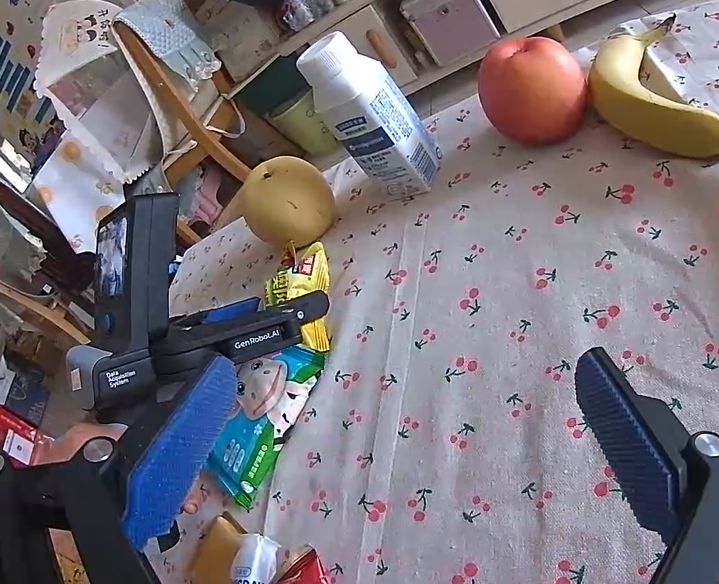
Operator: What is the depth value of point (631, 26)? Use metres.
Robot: About 0.264 metres
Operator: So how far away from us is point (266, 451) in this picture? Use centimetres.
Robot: About 26.4 centimetres
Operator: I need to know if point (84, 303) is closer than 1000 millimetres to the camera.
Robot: No
